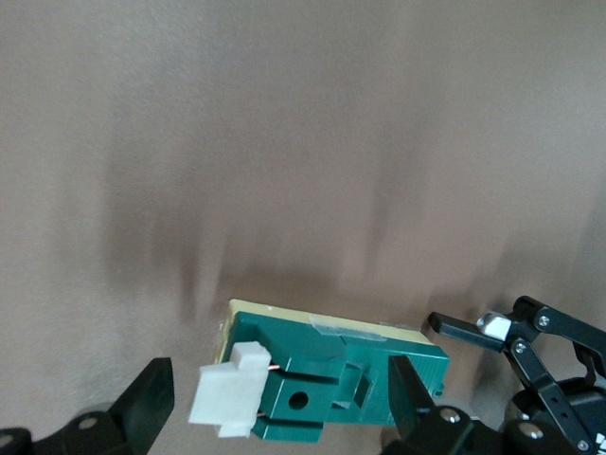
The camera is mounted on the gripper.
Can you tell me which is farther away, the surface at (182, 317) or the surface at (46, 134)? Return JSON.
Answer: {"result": "surface at (182, 317)"}
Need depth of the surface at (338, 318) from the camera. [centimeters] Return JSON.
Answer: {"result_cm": 20.5}
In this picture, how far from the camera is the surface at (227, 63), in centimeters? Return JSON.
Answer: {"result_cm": 16.0}
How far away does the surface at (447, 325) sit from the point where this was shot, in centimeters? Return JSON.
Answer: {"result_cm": 20.7}
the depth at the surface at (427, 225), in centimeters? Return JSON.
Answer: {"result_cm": 20.9}
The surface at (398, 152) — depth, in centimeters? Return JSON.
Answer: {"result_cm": 19.4}
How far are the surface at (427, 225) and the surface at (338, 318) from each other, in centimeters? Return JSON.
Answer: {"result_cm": 7.3}
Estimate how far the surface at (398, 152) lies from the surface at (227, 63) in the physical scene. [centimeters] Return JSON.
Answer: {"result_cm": 9.5}
